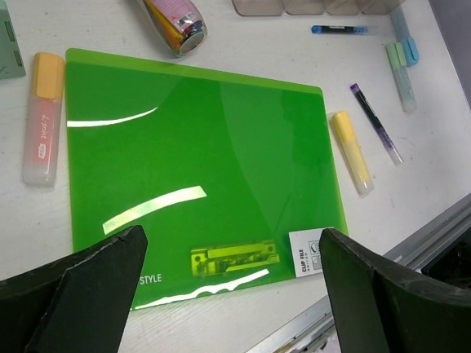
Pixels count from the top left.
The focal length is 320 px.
1. Give me the side offset to the orange highlighter at x=41, y=152, measured from the fingertips. A rough figure will do.
left 6 in
2. Where's the yellow highlighter at x=362, y=178 relative to the claw, left or right?
right
3. How far is the green folder at x=213, y=159 from the end effector fingertips? A rough figure will do.
8 in
4. How far is the orange highlighter at x=41, y=152 in front of your fingers, counting only the direction they point? A rough figure will do.
5 in
5. i need the depth for the yellow highlighter at x=362, y=178
A rough figure will do.
17 in
